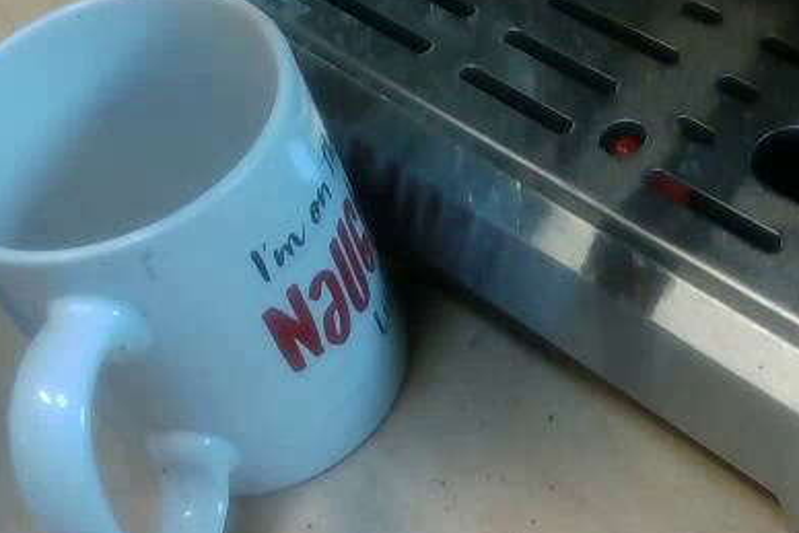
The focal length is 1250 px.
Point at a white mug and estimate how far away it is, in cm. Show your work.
Location: (132, 173)
Edge pixels: (73, 4), (240, 493)
Apparent size = sqrt((240 - 73)^2 + (493 - 4)^2) = 517 px
Actual size: about 11.8 cm
Depth = focal length * actual size / apparent size = 1250 * 11.8 / 517 = 28.5 cm
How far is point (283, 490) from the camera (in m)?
0.32
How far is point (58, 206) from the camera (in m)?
0.29
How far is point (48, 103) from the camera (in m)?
0.29
